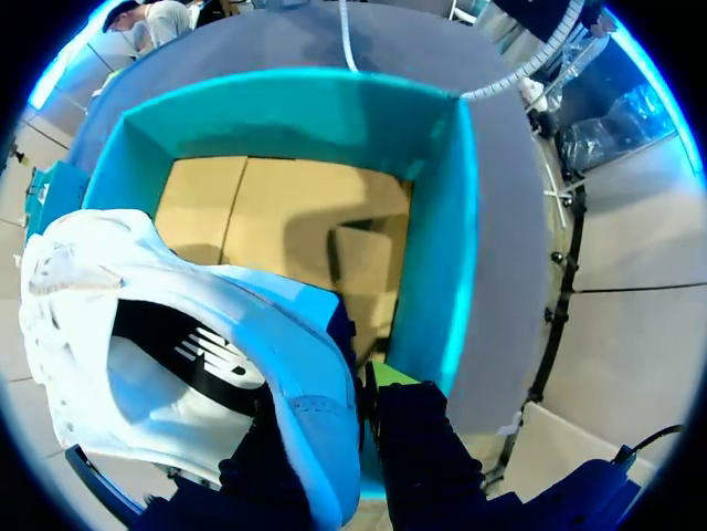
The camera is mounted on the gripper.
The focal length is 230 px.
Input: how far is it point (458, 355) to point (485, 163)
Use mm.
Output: Around 289 millimetres.
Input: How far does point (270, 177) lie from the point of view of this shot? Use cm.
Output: Around 26.0 centimetres.
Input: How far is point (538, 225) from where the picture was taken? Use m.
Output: Around 0.267 metres.
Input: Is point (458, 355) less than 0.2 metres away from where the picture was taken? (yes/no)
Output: Yes.
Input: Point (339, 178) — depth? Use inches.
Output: Around 10.3 inches.
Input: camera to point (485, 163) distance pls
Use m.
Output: Around 0.272 metres.
